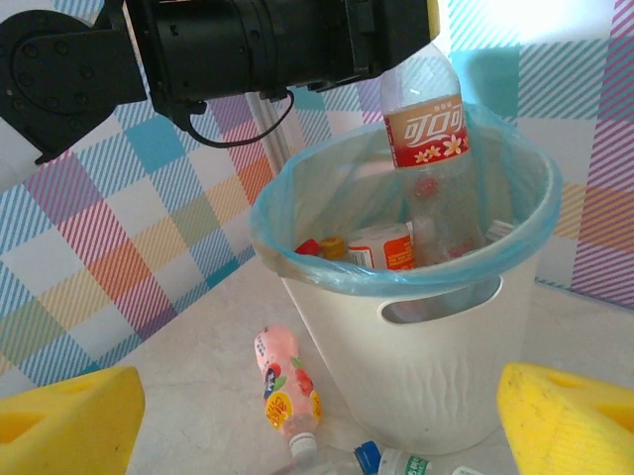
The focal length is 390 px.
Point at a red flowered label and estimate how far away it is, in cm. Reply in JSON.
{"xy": [426, 133], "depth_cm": 29.2}
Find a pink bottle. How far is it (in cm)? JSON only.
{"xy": [291, 400], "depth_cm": 47.0}
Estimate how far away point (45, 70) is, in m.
0.19
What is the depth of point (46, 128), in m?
0.20
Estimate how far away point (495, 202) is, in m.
0.41
